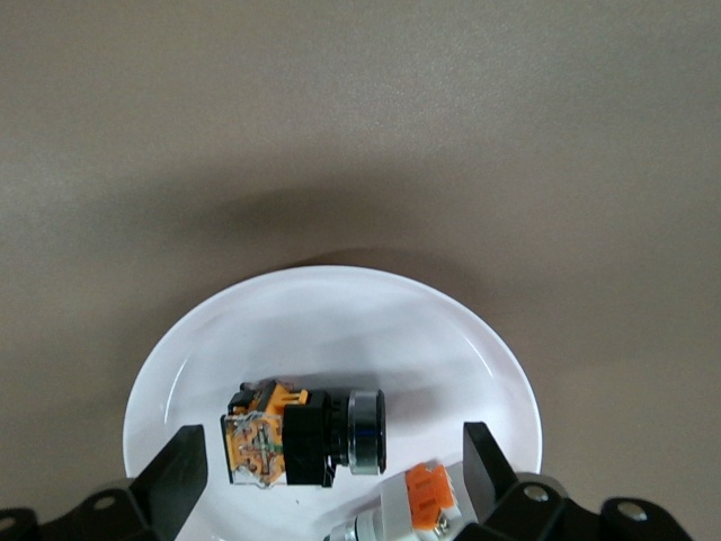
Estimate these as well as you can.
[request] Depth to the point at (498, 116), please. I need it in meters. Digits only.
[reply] 0.176
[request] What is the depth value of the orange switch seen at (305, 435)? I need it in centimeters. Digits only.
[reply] 18.0
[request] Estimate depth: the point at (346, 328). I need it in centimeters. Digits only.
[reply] 19.4
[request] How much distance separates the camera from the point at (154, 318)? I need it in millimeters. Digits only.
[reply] 196
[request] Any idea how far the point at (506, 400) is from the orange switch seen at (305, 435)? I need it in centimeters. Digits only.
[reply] 9.4
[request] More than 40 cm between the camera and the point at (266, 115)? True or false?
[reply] False.
